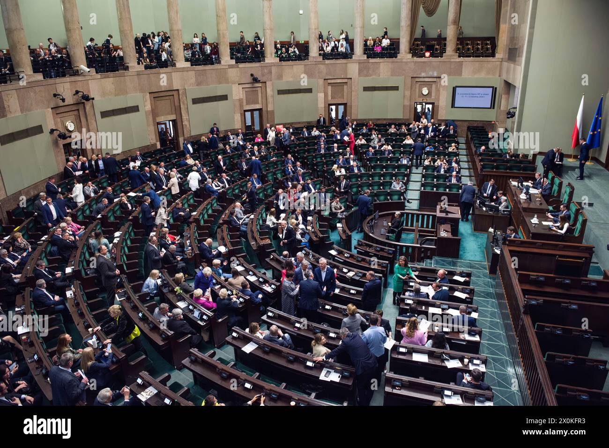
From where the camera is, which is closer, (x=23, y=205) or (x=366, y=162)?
(x=23, y=205)

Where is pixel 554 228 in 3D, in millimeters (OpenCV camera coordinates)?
(6201, 122, 11062)

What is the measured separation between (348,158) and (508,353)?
11.0m

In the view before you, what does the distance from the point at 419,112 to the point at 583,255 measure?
17.4m

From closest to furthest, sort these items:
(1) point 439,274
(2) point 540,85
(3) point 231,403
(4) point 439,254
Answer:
(3) point 231,403
(1) point 439,274
(4) point 439,254
(2) point 540,85

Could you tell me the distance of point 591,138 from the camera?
1499cm

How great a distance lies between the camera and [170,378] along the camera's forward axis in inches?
276

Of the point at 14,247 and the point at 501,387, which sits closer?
the point at 501,387

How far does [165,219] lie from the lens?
38.4 feet

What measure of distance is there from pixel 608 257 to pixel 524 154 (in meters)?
8.67

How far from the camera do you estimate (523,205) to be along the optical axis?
1227 cm

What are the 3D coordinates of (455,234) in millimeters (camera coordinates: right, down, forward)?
(4257, 284, 12586)

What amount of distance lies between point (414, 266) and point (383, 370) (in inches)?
136

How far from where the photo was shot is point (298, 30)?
27234 millimetres

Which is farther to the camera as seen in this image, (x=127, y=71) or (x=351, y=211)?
(x=127, y=71)

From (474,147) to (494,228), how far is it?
7.48m

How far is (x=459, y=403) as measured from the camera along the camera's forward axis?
18.9 feet

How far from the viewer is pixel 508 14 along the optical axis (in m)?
21.9

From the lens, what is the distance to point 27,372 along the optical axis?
6.69 m

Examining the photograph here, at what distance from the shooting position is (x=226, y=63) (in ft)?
71.7

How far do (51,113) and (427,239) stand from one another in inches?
507

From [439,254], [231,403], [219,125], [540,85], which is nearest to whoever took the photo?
[231,403]

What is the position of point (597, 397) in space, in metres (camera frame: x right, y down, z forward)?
(3.77, 2.24, 5.76)
